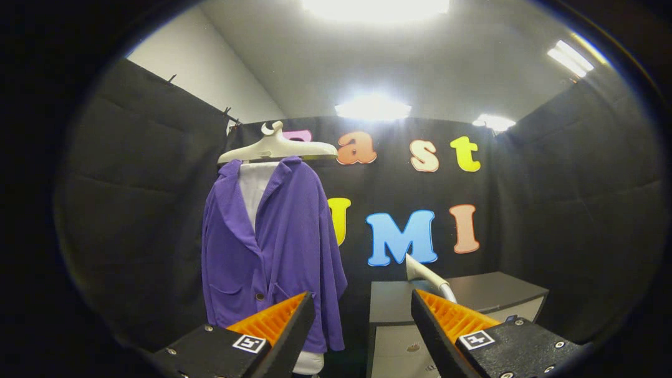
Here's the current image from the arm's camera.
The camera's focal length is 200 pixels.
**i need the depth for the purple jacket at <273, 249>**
17.1 in

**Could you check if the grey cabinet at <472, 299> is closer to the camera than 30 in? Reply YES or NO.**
YES

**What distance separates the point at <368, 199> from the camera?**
40.3 in

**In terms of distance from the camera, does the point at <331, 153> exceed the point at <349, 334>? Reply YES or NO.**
NO

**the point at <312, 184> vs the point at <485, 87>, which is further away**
the point at <485, 87>

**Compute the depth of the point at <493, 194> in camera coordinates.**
36.8 in

